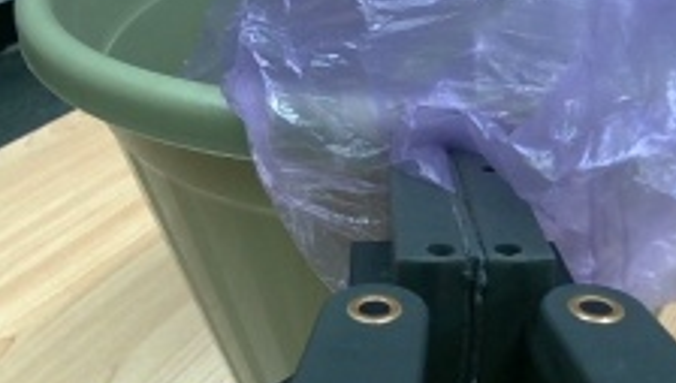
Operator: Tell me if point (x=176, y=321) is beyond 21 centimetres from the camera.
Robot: yep
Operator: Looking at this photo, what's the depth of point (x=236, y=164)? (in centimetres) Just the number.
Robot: 11.8
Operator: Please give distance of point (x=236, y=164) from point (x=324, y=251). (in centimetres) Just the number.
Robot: 2.5
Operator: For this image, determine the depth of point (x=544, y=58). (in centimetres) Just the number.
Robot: 10.7
